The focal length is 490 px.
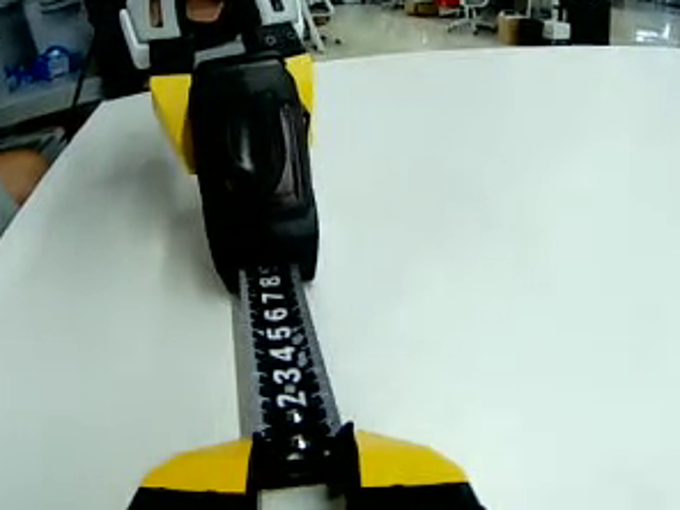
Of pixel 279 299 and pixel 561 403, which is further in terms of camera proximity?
pixel 279 299

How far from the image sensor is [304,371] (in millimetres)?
145

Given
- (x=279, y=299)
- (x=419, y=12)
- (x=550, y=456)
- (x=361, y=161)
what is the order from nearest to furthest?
(x=550, y=456) → (x=279, y=299) → (x=361, y=161) → (x=419, y=12)

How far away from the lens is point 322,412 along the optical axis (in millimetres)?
130

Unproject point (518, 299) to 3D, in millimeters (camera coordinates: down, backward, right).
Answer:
(18, -180, 69)

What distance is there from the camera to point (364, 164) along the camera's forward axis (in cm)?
29.4

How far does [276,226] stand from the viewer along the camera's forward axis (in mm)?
183

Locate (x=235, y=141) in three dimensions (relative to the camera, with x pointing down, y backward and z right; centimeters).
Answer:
(-4.3, -17.9, -4.0)

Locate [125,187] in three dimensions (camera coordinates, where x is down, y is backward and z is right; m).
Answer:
(-0.042, -0.291, -0.139)

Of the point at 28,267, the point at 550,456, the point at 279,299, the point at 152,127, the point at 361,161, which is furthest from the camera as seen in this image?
the point at 152,127

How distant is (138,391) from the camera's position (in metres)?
0.151

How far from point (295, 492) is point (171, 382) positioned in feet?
0.203

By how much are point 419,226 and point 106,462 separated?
168 mm

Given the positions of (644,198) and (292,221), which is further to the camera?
(644,198)

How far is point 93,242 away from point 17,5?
1.178 metres

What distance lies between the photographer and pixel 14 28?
38.11 inches

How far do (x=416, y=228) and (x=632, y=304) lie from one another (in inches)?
4.16

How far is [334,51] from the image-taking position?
3.975 m

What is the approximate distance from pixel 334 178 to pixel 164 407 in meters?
0.173

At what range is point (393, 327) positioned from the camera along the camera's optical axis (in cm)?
17.4

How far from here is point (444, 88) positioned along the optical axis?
16.81 inches

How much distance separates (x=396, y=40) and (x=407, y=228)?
4.464 meters
